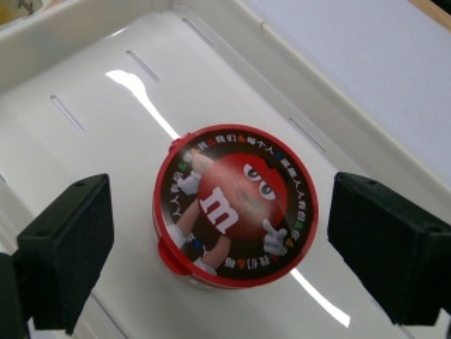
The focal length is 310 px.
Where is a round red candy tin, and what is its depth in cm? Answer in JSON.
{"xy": [236, 205], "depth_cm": 11.4}
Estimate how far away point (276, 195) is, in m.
0.118
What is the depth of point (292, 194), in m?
0.120
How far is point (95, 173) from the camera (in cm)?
19.2
